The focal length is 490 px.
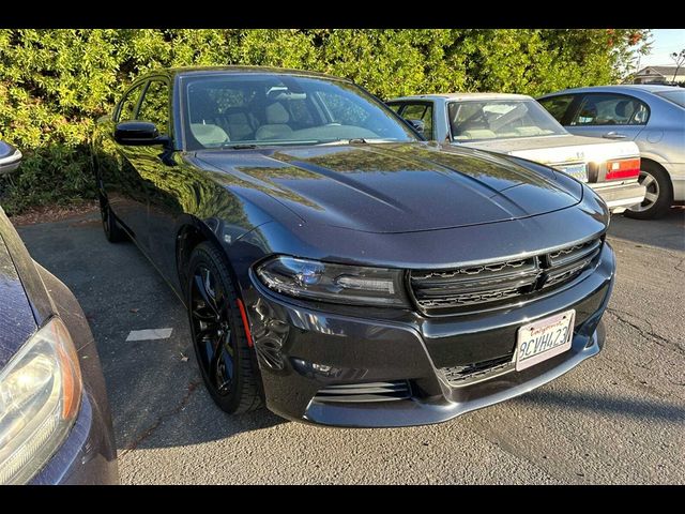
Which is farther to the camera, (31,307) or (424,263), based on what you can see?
(424,263)

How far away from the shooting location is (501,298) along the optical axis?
1.78 metres

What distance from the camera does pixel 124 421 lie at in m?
2.20

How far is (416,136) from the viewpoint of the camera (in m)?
3.24

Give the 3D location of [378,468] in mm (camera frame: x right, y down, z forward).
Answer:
(141, 833, 1913)

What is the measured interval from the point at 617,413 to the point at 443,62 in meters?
7.76

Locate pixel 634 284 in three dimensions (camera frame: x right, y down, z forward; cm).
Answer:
(222, 21, 370)

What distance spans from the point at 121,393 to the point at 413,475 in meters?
1.48

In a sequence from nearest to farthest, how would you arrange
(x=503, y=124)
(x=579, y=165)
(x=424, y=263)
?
(x=424, y=263), (x=579, y=165), (x=503, y=124)

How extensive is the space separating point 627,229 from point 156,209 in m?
4.79

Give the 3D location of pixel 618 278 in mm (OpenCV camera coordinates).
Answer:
(2165, 172, 3814)

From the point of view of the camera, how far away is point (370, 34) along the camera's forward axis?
25.1 ft

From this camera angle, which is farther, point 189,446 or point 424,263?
point 189,446

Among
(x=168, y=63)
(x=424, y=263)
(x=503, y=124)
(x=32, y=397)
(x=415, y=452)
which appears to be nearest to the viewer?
(x=32, y=397)

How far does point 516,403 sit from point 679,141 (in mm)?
4459

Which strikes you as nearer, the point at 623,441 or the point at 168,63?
the point at 623,441

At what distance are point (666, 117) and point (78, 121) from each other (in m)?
6.85

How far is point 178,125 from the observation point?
2725mm

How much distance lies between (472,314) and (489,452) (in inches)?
26.6

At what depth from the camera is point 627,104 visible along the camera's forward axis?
5.66m

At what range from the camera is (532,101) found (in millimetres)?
5230

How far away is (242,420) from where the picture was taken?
7.15 feet

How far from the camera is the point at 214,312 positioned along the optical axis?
7.05 ft
